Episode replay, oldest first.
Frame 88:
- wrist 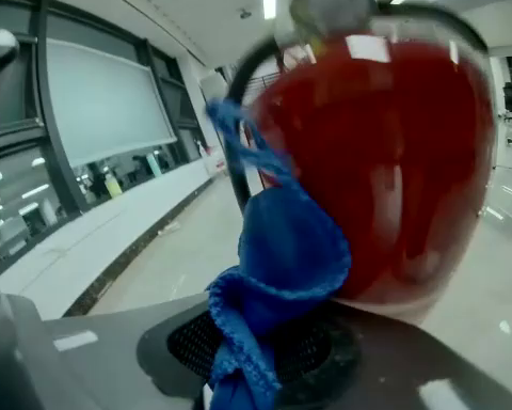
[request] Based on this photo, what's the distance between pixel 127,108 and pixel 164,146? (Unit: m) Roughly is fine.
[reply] 0.7
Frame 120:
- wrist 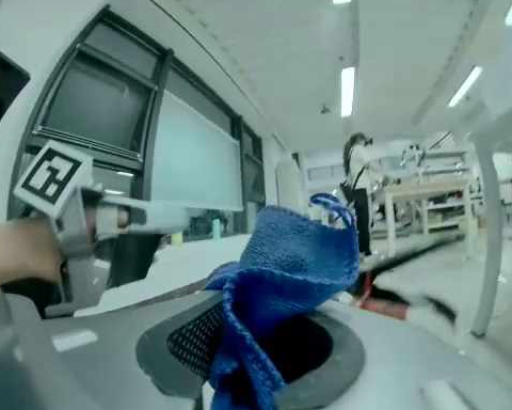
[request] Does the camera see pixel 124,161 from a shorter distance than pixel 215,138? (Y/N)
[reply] Y.
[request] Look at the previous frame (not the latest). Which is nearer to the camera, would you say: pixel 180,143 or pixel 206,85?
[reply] pixel 180,143
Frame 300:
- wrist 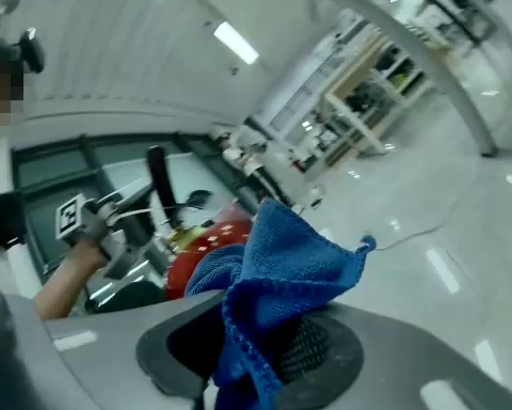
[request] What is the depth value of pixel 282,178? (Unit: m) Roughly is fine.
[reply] 3.0
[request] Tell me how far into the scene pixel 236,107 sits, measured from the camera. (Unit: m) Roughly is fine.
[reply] 3.8
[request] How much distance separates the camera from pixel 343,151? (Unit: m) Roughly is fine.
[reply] 2.9
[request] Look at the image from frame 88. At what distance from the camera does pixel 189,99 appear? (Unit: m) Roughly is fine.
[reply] 2.6
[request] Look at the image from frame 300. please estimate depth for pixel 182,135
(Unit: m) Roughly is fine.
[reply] 2.8
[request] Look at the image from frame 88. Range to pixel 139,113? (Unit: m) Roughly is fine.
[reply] 1.5
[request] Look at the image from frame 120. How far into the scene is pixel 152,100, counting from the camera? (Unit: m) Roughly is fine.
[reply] 1.2
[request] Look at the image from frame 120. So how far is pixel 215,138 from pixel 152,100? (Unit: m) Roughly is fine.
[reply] 1.0
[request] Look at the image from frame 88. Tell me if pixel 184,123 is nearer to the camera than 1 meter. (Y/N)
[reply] N.
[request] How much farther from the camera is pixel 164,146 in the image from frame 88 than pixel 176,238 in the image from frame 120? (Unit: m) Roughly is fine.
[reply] 0.7
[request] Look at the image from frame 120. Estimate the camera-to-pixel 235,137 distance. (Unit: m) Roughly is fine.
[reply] 2.7
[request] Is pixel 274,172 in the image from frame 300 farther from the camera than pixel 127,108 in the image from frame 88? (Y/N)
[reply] Y.
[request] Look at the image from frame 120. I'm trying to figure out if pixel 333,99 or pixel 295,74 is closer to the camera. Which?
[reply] pixel 295,74
